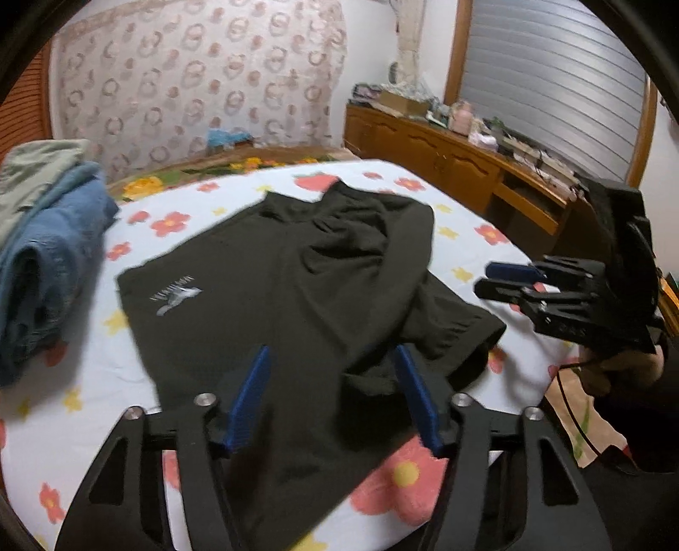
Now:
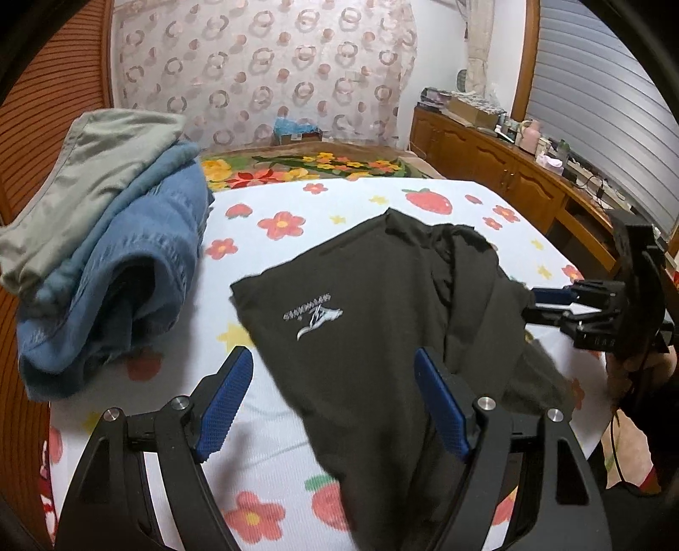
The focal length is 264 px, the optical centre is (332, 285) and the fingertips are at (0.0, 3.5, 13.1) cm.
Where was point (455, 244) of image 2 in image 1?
[332, 215]
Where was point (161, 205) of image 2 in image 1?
[52, 215]
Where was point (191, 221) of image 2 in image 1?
[76, 225]
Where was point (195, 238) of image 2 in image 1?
[76, 238]
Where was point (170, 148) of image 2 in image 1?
[71, 169]
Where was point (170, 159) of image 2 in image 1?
[69, 179]
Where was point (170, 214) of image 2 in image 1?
[58, 220]
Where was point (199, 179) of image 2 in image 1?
[94, 193]
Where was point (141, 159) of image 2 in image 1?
[47, 181]
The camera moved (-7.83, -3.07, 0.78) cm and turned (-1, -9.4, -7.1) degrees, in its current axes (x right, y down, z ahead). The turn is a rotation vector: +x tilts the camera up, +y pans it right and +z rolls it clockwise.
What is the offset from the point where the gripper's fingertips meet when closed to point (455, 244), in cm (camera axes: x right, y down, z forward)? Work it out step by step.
Same point in image 1: (332, 215)
Lens distortion: too large to triangulate
Depth by eye ≈ 24.0 cm
Right of the camera ≈ 12.1 cm
Down from the camera ≈ -4.0 cm
From the fingertips = (right, down, depth) - fingertips = (12.1, -4.0, 24.0) - (0.0, 3.5, 13.1) = (12.1, -7.5, 10.9) cm
Between the fingers? no
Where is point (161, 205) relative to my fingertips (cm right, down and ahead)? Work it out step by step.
Same point in image 1: (52, 215)
Lens distortion: too large to triangulate
Depth by eye ≈ 12.1 cm
Right of the camera ≈ -9.6 cm
Down from the camera ≈ -4.5 cm
From the fingertips = (right, down, depth) - fingertips = (-9.6, -4.5, 12.1) - (0.0, 3.5, 13.1) = (-9.6, -8.0, -1.0) cm
Between the fingers? no
